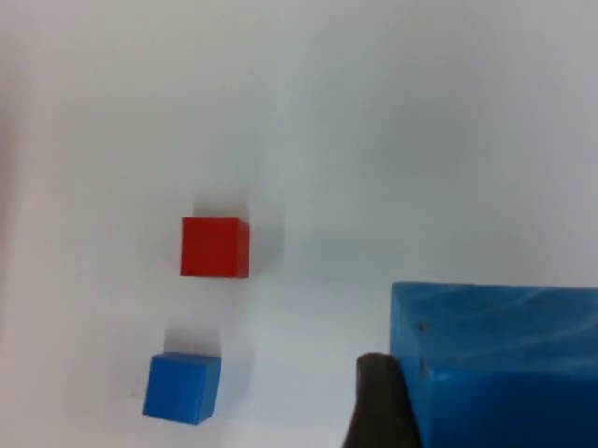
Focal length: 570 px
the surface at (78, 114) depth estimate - 0.34 m
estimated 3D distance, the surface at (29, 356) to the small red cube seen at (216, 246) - 0.13 m
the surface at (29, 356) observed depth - 0.32 m
